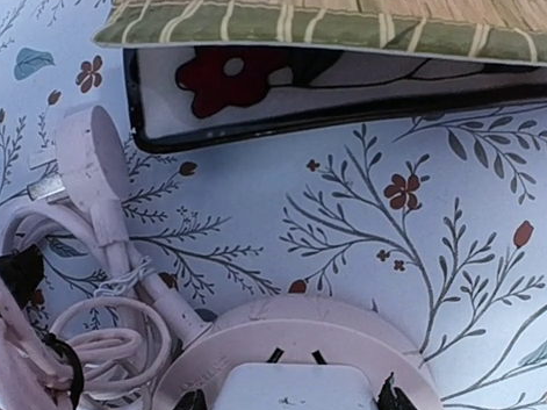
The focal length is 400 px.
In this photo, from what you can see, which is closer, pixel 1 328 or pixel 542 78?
pixel 1 328

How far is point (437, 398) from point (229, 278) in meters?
0.08

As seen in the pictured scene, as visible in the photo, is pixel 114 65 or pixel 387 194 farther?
pixel 114 65

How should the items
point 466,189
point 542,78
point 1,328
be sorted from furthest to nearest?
point 466,189 → point 542,78 → point 1,328

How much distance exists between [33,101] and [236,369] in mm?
161

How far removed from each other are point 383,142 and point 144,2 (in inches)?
3.68

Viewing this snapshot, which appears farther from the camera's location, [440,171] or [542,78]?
[440,171]

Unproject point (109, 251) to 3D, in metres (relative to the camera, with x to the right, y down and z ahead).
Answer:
(-0.056, 0.016, 0.127)

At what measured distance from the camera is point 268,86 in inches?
4.98

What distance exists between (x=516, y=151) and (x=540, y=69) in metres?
0.03

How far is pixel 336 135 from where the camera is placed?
13.7 centimetres

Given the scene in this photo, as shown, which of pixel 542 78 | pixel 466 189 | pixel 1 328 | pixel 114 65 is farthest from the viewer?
pixel 114 65

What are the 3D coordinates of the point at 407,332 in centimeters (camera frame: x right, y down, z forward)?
(4.7, 4.6, 13.1)

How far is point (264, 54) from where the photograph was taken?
0.13 metres

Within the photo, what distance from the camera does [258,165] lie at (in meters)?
0.14

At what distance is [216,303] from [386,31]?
0.11m

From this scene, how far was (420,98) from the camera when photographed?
11.2cm

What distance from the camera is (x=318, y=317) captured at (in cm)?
11.5

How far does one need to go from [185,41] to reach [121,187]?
0.06 meters

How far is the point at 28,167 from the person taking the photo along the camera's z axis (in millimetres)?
169

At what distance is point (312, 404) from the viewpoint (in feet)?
0.27

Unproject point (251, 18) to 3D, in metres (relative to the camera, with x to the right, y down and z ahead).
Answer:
(-0.006, -0.051, 0.099)

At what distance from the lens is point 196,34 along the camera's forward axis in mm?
101
